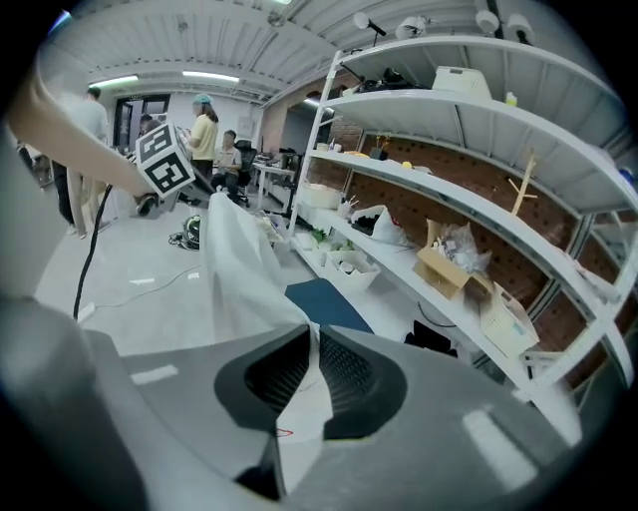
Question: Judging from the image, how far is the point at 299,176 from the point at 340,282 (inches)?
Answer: About 67.2 inches, straight-line.

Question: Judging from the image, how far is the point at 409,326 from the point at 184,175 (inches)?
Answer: About 50.5 inches, straight-line.

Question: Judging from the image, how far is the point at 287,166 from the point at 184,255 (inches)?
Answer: About 84.3 inches, straight-line.

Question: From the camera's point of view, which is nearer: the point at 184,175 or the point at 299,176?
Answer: the point at 184,175

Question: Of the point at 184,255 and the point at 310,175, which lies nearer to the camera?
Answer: Should be the point at 184,255.

